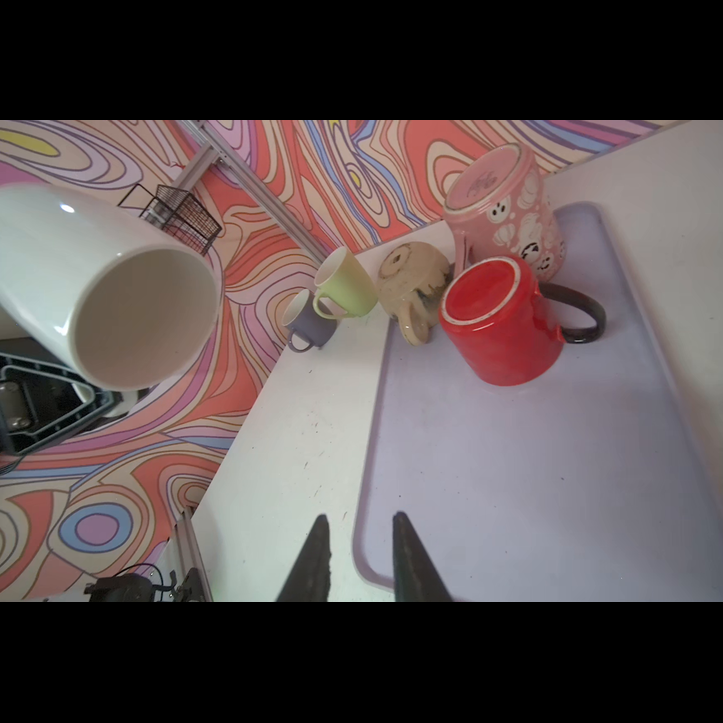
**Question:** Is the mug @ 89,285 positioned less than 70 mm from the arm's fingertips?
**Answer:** Nope.

